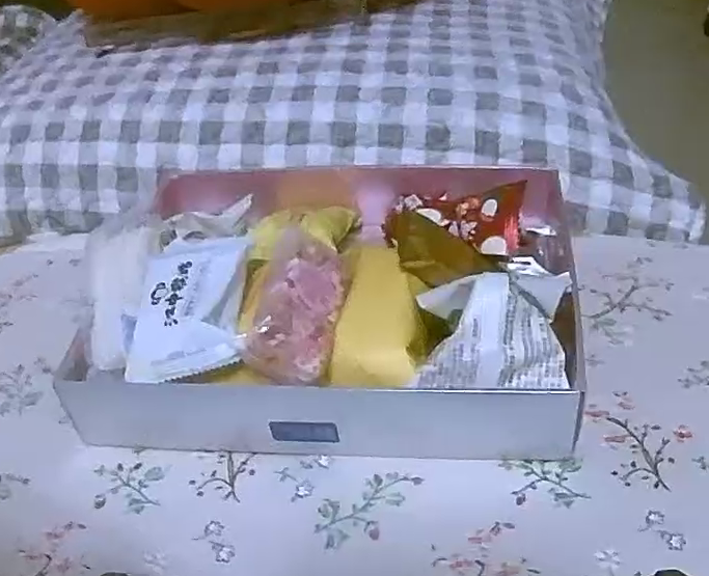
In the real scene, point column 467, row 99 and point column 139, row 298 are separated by twenty-five centimetres, point to point.
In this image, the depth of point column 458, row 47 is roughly fifty-five centimetres.
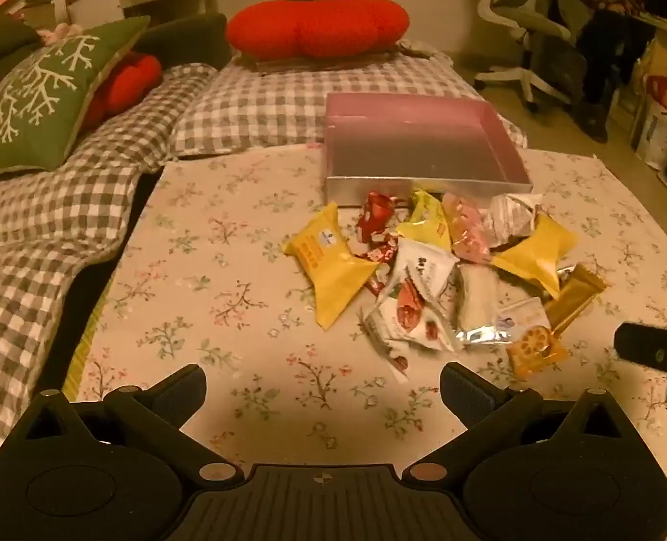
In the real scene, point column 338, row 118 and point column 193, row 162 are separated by twenty-three centimetres, point to point.
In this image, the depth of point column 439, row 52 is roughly eighty-six centimetres.
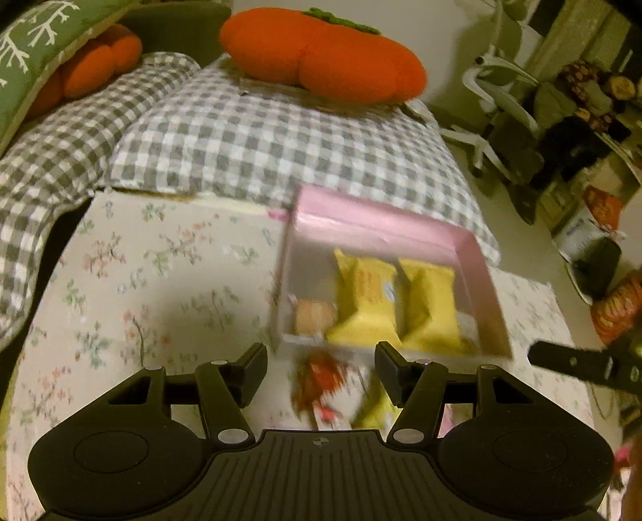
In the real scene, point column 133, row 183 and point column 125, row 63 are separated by thirty-one centimetres, point to point.
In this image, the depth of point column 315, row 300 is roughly thirty centimetres.
